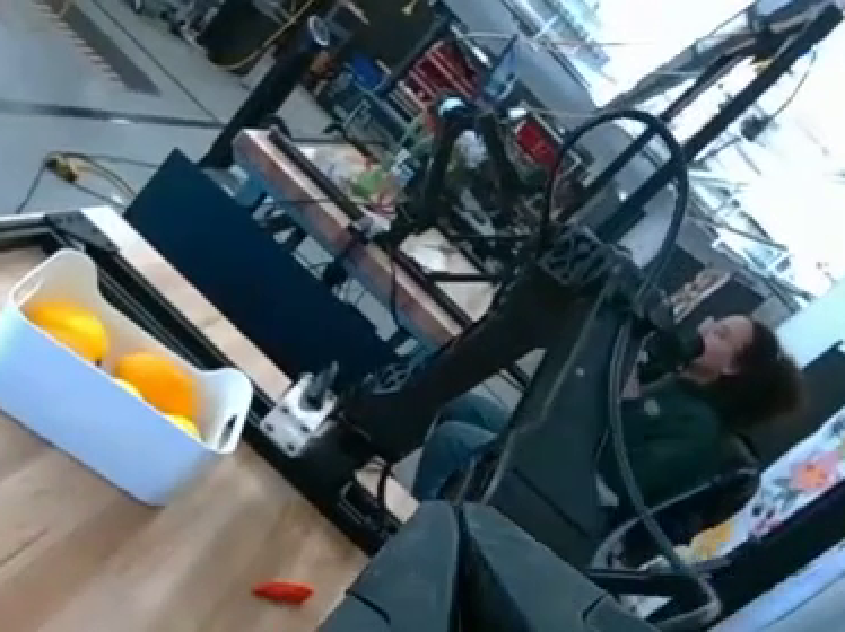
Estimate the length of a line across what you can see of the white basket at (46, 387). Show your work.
Real size ≈ 17.8 cm
Edges: (6, 307), (219, 454)
Size in pixels = √((219 - 6)² + (454 - 307)²) = 259 px
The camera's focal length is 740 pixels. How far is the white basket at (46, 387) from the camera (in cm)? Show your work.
Depth = focal length · real size / size in pixels = 740 · 17.8 / 259 = 50.9 cm
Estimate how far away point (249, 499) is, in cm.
68.7
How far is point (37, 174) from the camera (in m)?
2.666
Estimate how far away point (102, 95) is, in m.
3.599
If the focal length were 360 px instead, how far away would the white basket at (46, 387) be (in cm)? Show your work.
Depth = focal length · real size / size in pixels = 360 · 17.8 / 259 = 24.7 cm
